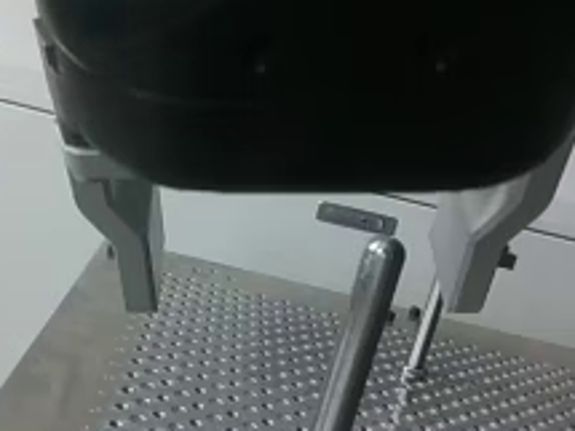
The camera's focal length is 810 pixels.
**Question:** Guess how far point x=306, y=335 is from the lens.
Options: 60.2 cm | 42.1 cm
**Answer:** 60.2 cm

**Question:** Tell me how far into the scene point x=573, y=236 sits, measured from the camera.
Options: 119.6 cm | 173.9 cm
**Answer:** 119.6 cm

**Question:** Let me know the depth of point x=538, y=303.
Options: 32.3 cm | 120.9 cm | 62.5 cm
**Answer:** 120.9 cm

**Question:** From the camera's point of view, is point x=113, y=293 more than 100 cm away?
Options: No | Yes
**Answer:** No

